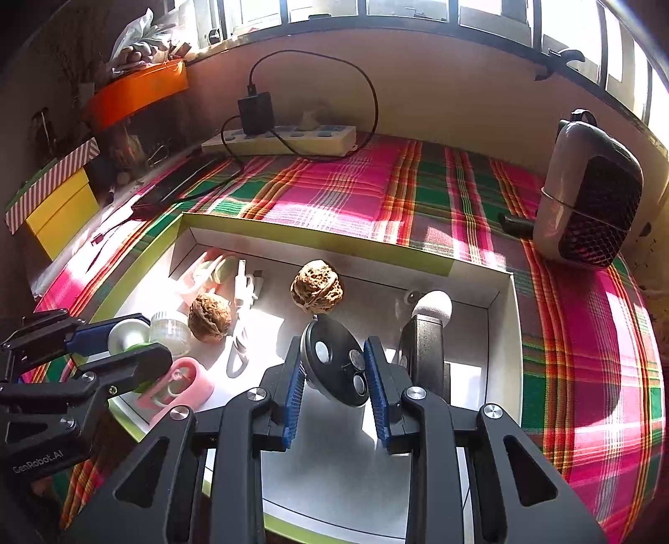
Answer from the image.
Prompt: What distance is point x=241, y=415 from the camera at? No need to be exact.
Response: approximately 68 millimeters

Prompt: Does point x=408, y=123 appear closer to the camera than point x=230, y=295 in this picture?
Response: nope

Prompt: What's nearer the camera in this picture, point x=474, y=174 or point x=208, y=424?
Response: point x=208, y=424

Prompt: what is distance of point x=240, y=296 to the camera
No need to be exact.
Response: approximately 148 millimeters

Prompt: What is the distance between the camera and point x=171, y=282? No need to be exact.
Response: approximately 178 millimeters

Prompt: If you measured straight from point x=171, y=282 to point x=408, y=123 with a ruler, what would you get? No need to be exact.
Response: approximately 404 millimeters

